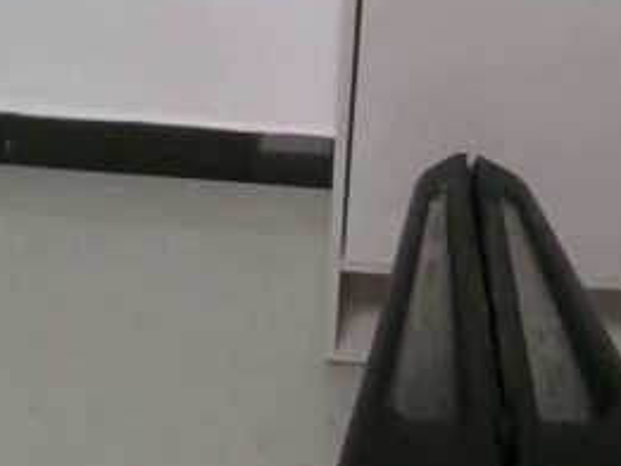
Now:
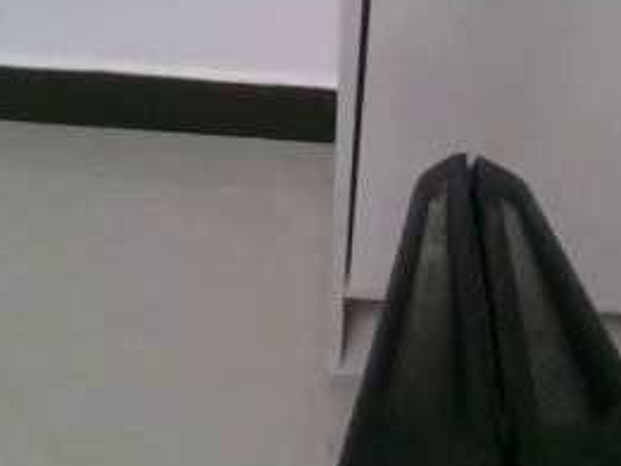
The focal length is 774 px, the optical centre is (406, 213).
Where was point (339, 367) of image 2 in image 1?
[334, 351]
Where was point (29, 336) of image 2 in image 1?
[71, 330]
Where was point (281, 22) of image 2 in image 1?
[288, 79]
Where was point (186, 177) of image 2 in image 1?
[205, 209]
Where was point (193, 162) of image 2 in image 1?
[211, 199]
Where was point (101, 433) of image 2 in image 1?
[132, 405]
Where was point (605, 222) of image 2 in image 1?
[545, 190]
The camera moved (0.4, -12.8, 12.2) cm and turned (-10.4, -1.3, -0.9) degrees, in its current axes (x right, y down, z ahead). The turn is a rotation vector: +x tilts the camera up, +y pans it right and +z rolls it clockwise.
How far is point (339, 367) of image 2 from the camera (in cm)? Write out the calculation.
In image 1: (334, 351)
Lens distortion: small
With the camera's turn undone = (334, 351) rotated by (10.4, 1.3, 0.9) degrees = (352, 208)
Disparity in y = 208 - 367 = -159 px
Pixels from centre = 208 - 213 = -5 px
Depth = (focal length * move down - pixels from centre * move ahead) / disparity = (774 * (-12.8) - (-5) * 12.2) / (-159) = (-9907.2 - (-61)) / (-159) = -9846.2 / (-159) = 61.9 cm
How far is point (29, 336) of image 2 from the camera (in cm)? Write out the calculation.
In image 1: (71, 330)
Lens distortion: small
With the camera's turn undone = (71, 330) rotated by (10.4, 1.3, 0.9) degrees = (94, 183)
Disparity in y = 183 - 336 = -153 px
Pixels from centre = 183 - 213 = -30 px
Depth = (focal length * move down - pixels from centre * move ahead) / disparity = (774 * (-12.8) - (-30) * 12.2) / (-153) = (-9907.2 - (-366)) / (-153) = -9541.2 / (-153) = 62.4 cm
